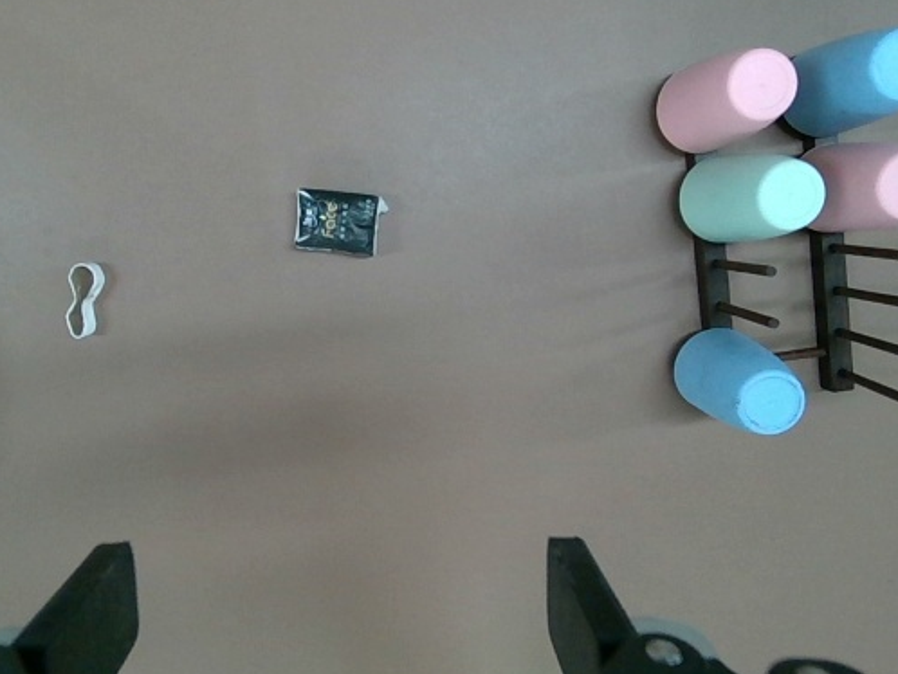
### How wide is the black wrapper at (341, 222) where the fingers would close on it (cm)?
Approx. 7.6 centimetres

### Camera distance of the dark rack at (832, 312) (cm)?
Approx. 65.1 centimetres

